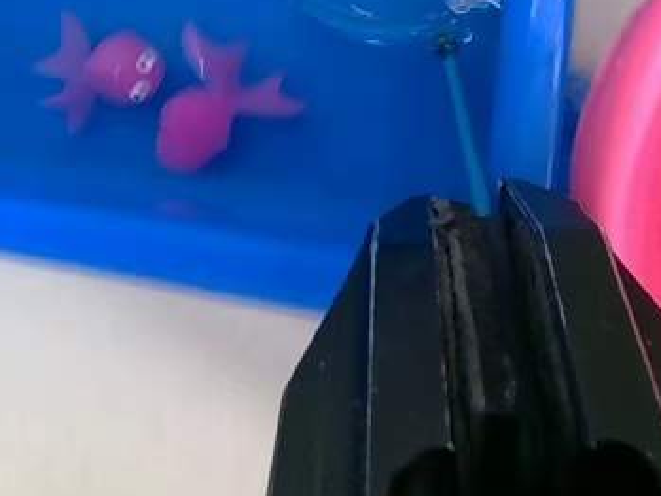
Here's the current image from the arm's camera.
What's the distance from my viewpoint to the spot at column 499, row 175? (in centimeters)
10.4 centimeters
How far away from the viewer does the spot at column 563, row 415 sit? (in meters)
0.059 meters
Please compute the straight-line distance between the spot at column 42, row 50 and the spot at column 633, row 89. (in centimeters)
17.0 centimeters
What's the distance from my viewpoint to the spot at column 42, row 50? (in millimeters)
210 millimeters
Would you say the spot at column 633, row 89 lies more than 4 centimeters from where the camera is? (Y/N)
Y
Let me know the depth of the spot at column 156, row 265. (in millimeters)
117 millimeters
